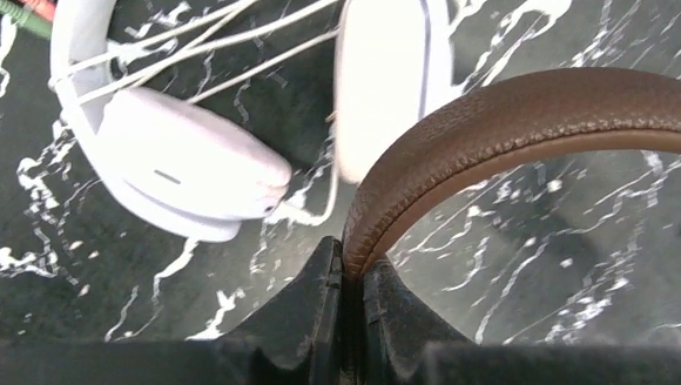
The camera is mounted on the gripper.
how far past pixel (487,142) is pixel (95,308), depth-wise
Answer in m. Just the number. 0.211
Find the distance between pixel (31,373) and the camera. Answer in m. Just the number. 0.033
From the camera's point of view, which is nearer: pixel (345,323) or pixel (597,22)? pixel (345,323)
